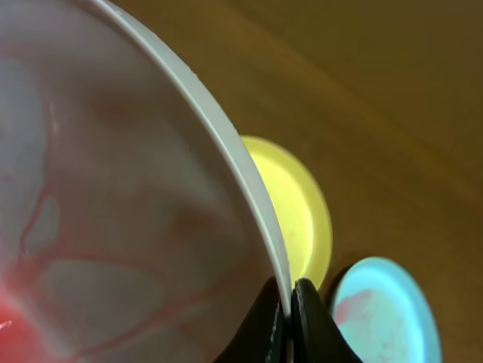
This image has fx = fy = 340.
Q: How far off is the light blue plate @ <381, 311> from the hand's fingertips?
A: Distance is 14.5 in.
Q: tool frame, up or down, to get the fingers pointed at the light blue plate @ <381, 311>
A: It's down in the gripper's frame.
